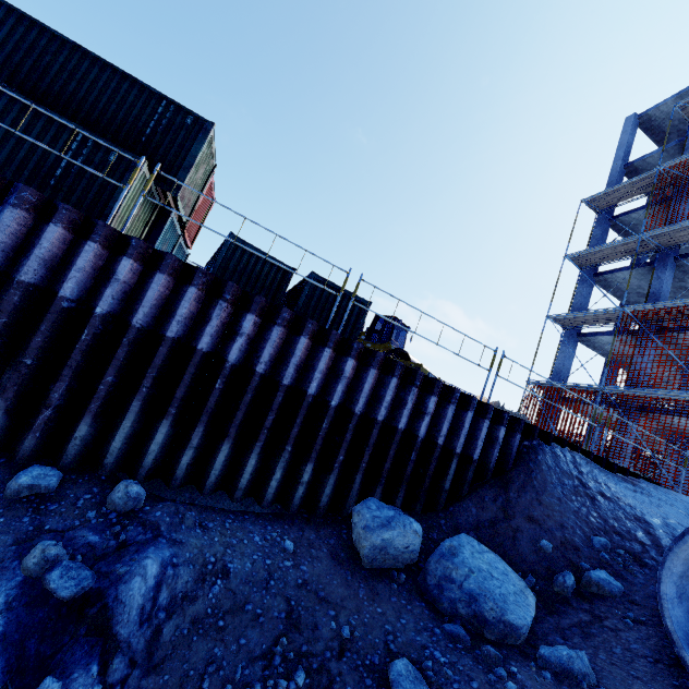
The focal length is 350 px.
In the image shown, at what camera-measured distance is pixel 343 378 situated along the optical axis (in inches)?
258

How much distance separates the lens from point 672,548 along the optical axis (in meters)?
4.35

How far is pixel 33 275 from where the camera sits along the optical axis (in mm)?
4978

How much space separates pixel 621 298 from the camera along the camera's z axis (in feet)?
72.5

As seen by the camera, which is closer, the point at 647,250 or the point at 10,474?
the point at 10,474

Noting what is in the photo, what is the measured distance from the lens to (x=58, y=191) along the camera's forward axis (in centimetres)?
818

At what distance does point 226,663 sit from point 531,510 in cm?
592

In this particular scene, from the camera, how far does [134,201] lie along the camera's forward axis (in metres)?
9.31

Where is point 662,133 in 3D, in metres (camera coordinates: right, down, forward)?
(21.52, -14.28, 23.49)

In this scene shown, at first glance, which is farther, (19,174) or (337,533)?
(19,174)

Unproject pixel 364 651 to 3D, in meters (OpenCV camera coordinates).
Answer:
(0.23, 3.43, 3.90)

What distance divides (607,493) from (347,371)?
635 centimetres

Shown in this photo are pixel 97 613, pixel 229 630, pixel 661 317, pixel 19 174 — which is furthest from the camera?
pixel 661 317

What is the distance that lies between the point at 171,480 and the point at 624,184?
83.9ft

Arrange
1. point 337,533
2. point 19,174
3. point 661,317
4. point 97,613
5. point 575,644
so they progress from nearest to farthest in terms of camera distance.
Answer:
1. point 97,613
2. point 575,644
3. point 337,533
4. point 19,174
5. point 661,317

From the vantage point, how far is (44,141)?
26.5 ft

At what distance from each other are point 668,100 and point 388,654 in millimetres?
32355

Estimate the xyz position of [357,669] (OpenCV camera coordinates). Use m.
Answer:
(0.13, 3.44, 3.68)

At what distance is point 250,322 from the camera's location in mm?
5979

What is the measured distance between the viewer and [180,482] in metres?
5.55

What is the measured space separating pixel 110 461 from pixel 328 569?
3.59m

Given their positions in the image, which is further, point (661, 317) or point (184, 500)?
point (661, 317)

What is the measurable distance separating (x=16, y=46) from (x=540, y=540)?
55.3ft
